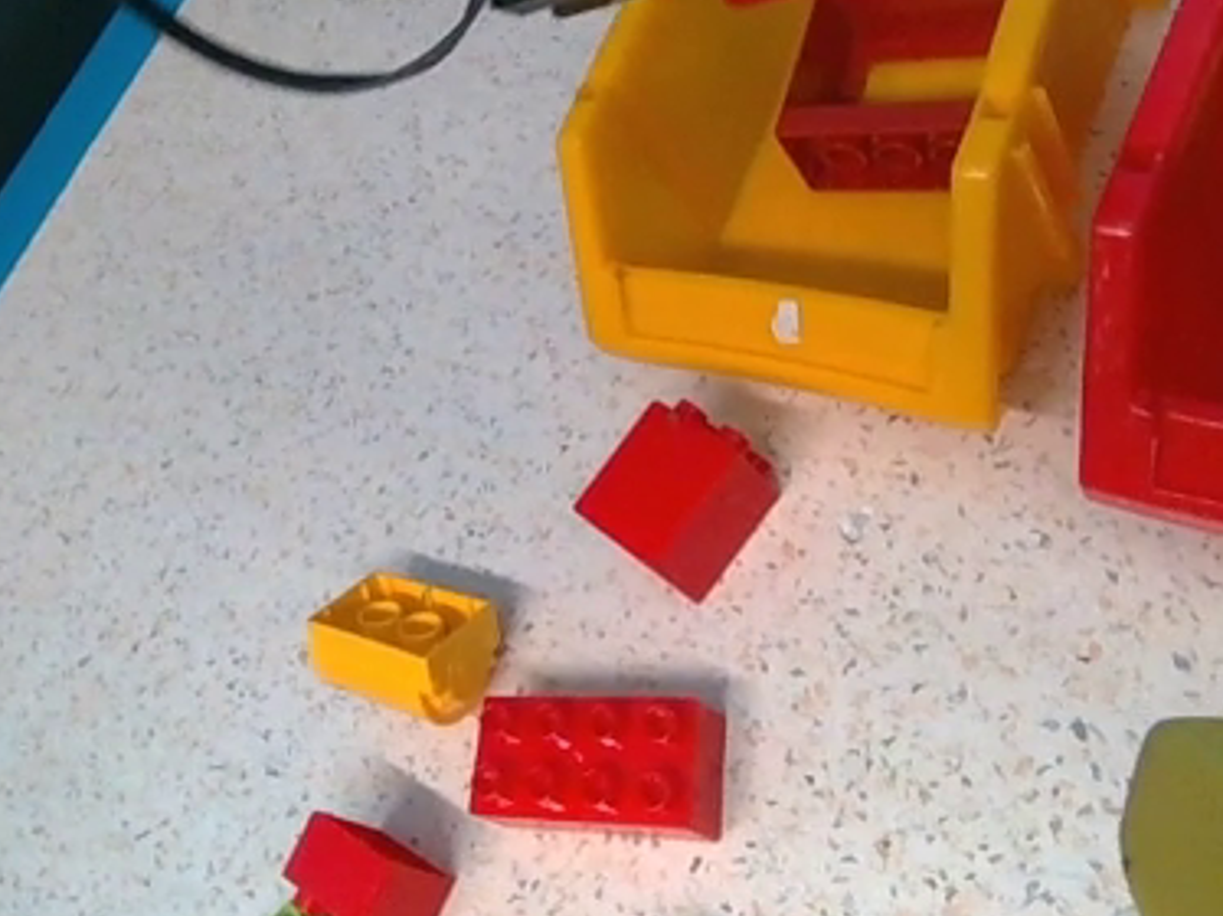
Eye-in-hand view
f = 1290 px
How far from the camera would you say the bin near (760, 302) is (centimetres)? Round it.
33 cm
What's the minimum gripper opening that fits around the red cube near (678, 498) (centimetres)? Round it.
4 cm
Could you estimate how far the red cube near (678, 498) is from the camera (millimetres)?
335 mm
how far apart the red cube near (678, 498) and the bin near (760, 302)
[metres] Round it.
0.06 m
